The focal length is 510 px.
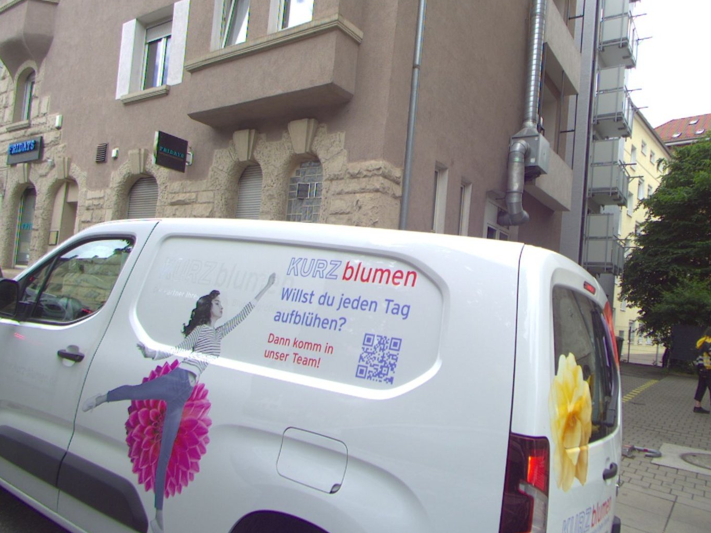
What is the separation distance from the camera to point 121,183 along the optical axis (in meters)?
12.4

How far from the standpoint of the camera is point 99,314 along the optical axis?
309cm

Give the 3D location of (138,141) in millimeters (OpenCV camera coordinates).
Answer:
(-4734, -2636, 12068)

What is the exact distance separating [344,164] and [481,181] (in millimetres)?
3485

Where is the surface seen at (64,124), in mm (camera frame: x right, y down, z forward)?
(-7445, -3505, 14357)

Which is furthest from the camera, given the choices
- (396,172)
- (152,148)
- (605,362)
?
(152,148)

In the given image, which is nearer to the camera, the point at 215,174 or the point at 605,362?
the point at 605,362

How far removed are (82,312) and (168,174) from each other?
854 centimetres

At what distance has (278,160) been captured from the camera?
914 cm

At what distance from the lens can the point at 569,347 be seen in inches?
64.1

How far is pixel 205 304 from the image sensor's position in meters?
2.27

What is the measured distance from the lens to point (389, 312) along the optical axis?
1747 millimetres

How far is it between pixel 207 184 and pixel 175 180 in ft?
3.51

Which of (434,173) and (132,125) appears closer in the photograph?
(434,173)

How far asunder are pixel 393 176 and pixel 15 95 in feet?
45.9

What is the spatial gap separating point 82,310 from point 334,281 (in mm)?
1976

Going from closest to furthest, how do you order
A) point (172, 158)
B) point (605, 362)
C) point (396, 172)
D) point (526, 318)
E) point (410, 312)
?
point (526, 318) → point (410, 312) → point (605, 362) → point (396, 172) → point (172, 158)

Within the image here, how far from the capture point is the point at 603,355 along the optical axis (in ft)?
6.44

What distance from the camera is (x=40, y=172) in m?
14.9

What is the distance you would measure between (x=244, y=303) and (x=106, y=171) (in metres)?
12.1

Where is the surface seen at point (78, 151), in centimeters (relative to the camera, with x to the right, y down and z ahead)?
(-681, -273, 1375)

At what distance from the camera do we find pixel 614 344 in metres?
2.07

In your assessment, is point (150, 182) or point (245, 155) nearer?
point (245, 155)
